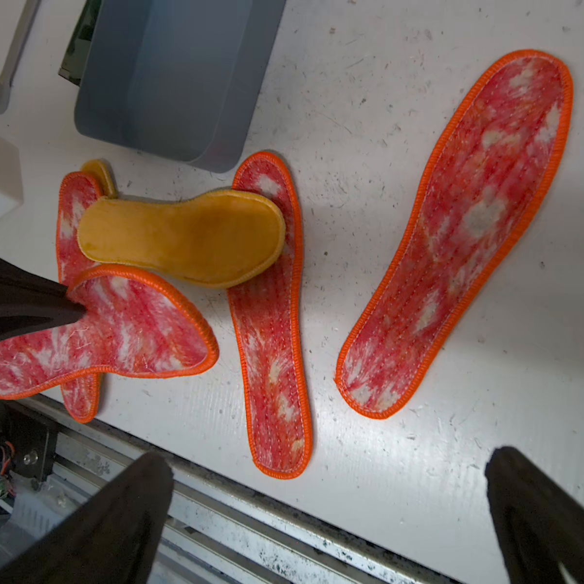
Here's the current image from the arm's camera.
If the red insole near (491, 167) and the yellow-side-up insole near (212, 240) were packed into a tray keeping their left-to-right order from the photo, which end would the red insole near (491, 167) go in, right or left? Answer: right
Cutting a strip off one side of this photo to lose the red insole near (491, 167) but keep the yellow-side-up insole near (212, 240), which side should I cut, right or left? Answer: right
